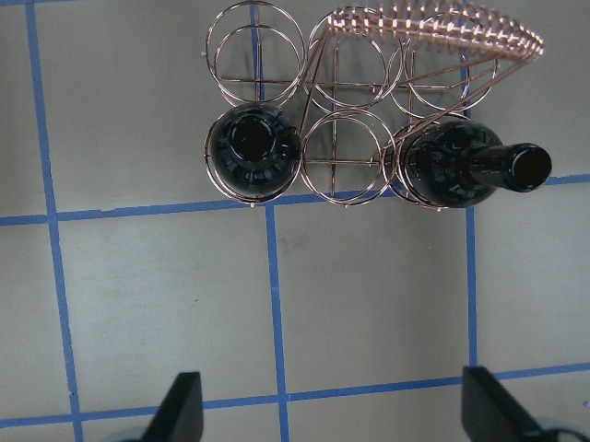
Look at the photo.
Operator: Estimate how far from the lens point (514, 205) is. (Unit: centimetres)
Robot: 51.0 cm
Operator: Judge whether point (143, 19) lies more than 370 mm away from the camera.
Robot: Yes
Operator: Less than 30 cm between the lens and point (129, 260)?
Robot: No
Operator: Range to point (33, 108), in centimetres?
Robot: 46.6 cm
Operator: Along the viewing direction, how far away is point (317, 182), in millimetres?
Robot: 493 mm
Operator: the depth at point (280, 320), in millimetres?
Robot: 505 mm
